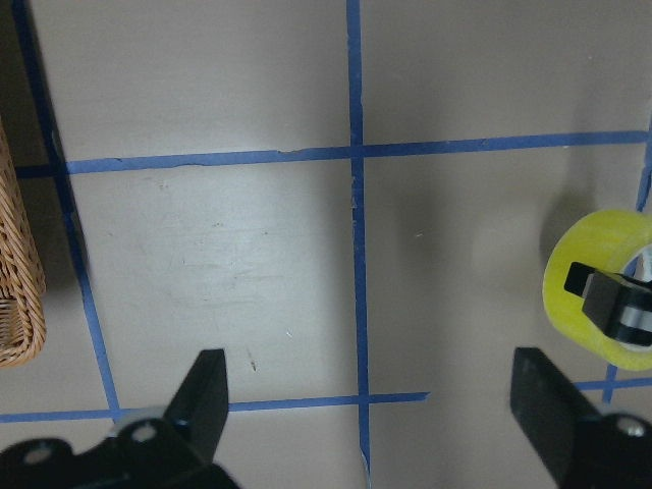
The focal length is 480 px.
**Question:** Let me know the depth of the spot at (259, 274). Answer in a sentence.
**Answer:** The spot at (259, 274) sits 41.3 centimetres from the camera.

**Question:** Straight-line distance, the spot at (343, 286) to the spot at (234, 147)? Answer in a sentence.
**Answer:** The distance of the spot at (343, 286) from the spot at (234, 147) is about 15.0 centimetres.

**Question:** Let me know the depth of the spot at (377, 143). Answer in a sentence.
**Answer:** The range from the camera to the spot at (377, 143) is 37.8 centimetres.

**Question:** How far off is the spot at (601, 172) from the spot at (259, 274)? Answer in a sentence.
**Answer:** In the real scene, the spot at (259, 274) and the spot at (601, 172) are separated by 29.8 centimetres, point to point.

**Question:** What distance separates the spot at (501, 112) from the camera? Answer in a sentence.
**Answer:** The spot at (501, 112) lies at roughly 37.3 centimetres from the camera.

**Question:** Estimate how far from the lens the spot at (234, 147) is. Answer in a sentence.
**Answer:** The photo places the spot at (234, 147) at a depth of 37.6 centimetres.

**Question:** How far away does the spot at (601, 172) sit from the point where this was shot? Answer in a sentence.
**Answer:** Along the camera's viewing axis, the spot at (601, 172) is 39.2 centimetres out.

